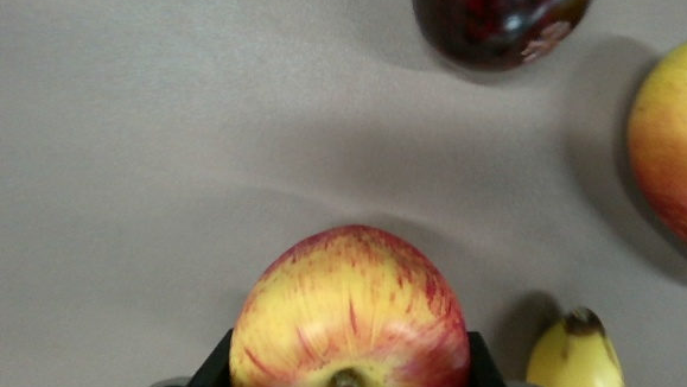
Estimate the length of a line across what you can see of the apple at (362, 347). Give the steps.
Real size ≈ 6.8 cm
Opposite edges: (230, 347), (468, 347)
Size in pixels = 468 − 230 = 238 px
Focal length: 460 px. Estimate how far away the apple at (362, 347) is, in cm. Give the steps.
Depth = focal length × real size / size in pixels = 460 × 6.8 / 238 = 13.1 cm
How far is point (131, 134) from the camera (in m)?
0.190
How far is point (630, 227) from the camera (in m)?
0.202
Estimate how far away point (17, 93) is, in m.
0.186
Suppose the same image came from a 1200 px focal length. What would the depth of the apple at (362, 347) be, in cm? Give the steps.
Depth = focal length × real size / size in pixels = 1200 × 6.8 / 238 = 34.3 cm
